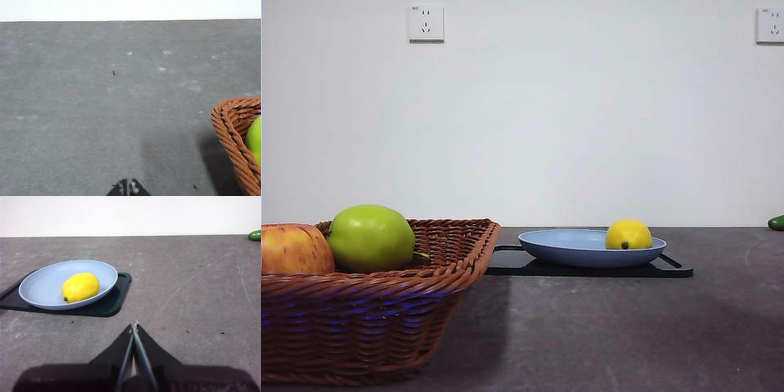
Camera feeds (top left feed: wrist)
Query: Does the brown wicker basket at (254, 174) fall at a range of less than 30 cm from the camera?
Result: Yes
